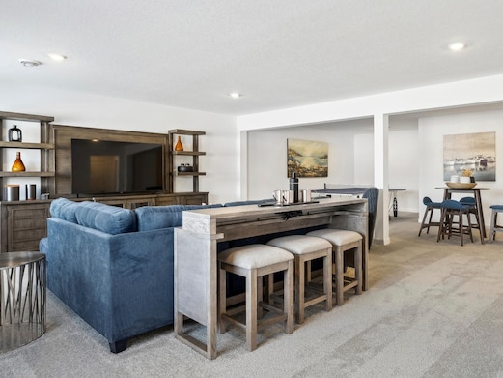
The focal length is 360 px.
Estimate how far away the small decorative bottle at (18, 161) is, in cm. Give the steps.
Opposite edges: (18, 151), (18, 172)
True size ≈ 27.8 cm
Apparent size = 172 − 151 = 21 px
Distance from the camera = focal length × true size / apparent size = 360 × 27.8 / 21 = 476.6 cm
